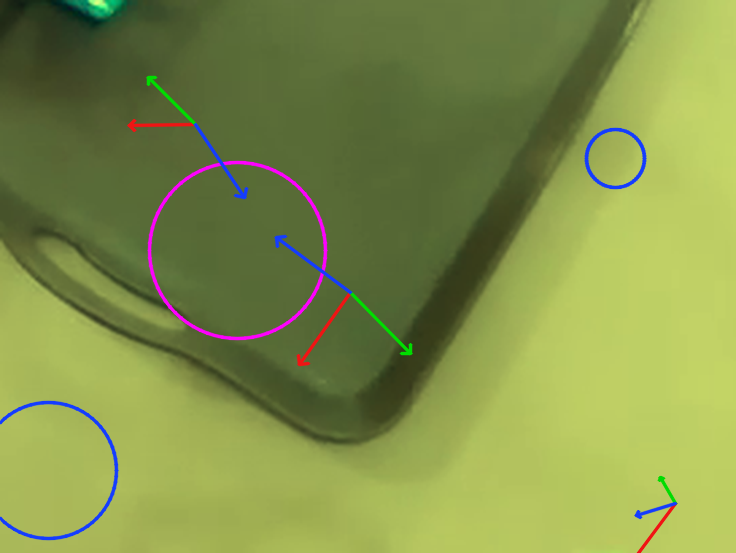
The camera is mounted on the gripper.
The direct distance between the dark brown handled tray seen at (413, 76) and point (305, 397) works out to 17 centimeters.
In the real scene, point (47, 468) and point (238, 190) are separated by 16 centimeters, point to point.
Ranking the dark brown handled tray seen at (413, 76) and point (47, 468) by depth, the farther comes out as the dark brown handled tray seen at (413, 76).
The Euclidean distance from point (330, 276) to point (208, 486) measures 11 centimeters.
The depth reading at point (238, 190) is 46 centimeters.
